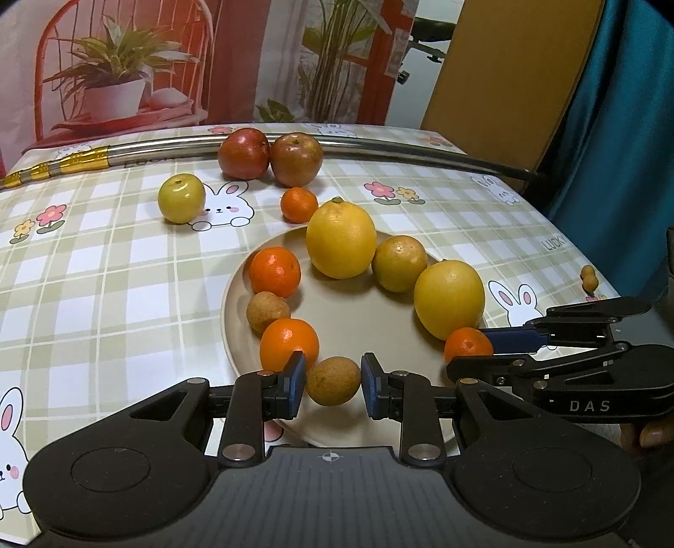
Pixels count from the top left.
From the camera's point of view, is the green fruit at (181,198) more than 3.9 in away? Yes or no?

yes

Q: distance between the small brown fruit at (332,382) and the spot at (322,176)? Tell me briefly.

That's roughly 12.1 in.

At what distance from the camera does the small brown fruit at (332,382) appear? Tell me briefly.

5.1 in, roughly.

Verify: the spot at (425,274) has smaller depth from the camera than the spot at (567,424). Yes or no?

no

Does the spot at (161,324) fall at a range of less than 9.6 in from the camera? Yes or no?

yes

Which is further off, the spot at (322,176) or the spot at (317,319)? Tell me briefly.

Probably the spot at (322,176).

